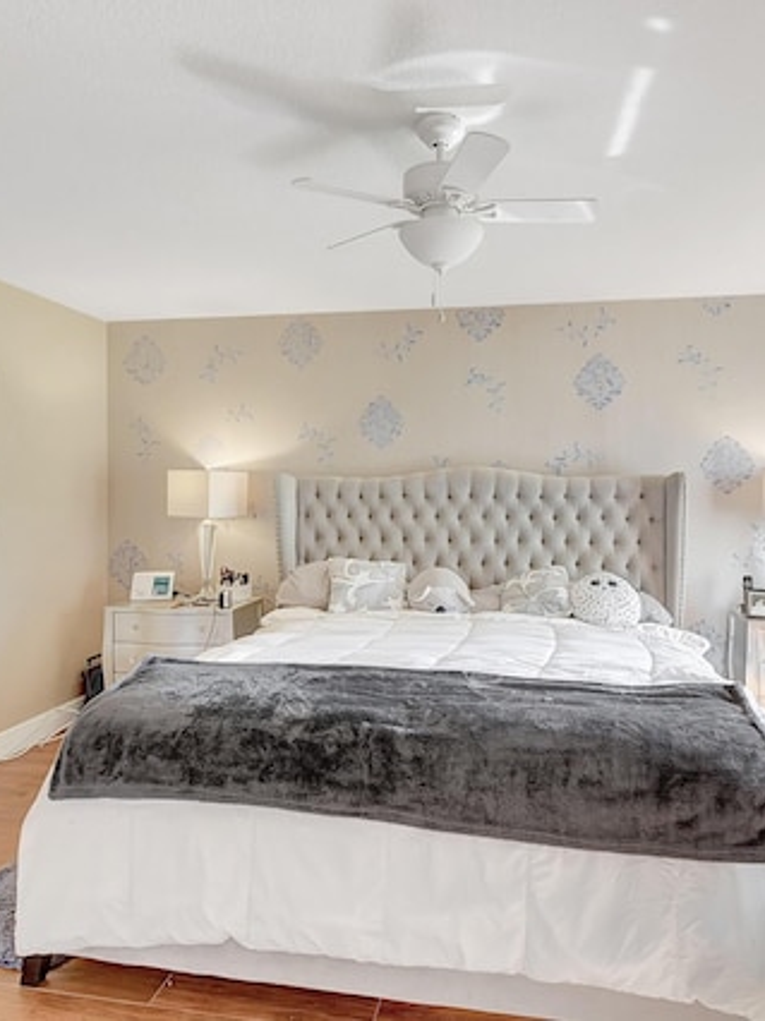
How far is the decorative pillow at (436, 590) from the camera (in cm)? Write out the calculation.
Endpoints: (406, 591), (471, 591)
Physical size ≈ 35.4 cm
Size in the image = 471 − 406 = 65 px
Focal length ≈ 720 px
Distance from the camera = focal length × physical size / size in the image = 720 × 35.4 / 65 = 392.1 cm
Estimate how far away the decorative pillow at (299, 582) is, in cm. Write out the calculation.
Endpoints: (277, 588), (329, 587)
Physical size ≈ 30.0 cm
Size in the image = √((329 − 277)² + (588 − 587)²) = 52 px
Distance from the camera = focal length × physical size / size in the image = 720 × 30.0 / 52 = 415.4 cm
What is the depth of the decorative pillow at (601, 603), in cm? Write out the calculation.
Endpoints: (569, 601), (642, 601)
Physical size ≈ 37.6 cm
Size in the image = 642 − 569 = 73 px
Distance from the camera = focal length × physical size / size in the image = 720 × 37.6 / 73 = 370.8 cm
